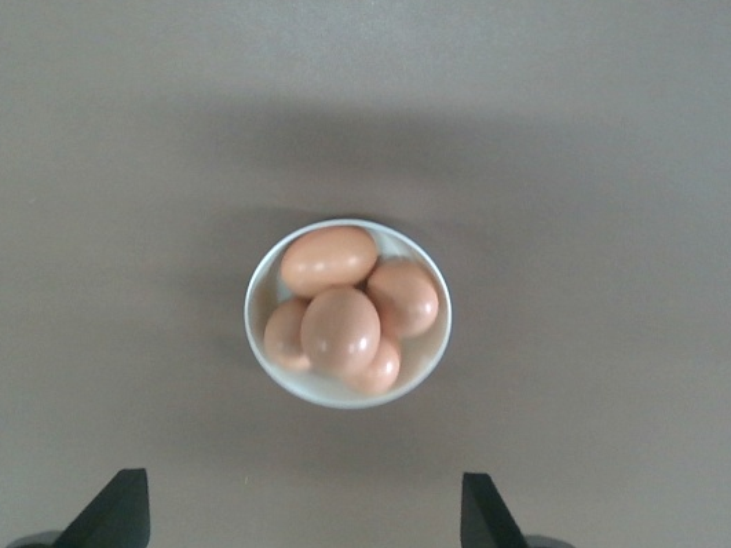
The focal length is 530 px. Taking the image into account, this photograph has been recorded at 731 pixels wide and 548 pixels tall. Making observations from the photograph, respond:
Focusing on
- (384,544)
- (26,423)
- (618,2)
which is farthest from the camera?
(384,544)

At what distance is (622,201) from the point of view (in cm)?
33.1

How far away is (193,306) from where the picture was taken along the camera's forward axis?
0.356m

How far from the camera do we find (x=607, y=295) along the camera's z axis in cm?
35.3

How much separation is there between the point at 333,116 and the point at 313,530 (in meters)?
0.325

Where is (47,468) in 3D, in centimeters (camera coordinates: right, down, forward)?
(-25.3, 15.5, 40.7)

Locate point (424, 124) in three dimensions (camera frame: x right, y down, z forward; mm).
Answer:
(34, -87, 314)

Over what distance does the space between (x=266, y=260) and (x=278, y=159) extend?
6.5 centimetres

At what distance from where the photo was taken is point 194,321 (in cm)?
36.0

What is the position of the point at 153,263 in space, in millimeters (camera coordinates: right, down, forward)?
(-139, -7, 345)

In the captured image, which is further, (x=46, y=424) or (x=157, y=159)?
(x=46, y=424)

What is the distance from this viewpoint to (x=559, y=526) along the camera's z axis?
0.425 m

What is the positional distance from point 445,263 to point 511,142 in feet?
0.273

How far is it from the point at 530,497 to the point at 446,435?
0.091 m

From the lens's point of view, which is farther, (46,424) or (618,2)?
(46,424)

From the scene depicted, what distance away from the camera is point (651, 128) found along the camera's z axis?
31.5 centimetres

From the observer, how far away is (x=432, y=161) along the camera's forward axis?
322mm

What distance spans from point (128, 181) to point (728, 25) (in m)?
0.351

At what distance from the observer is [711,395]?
38.1cm

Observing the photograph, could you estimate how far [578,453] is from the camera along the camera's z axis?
1.309 feet

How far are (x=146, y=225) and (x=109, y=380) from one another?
12.6 cm

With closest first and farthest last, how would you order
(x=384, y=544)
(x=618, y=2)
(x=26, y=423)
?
(x=618, y=2) < (x=26, y=423) < (x=384, y=544)
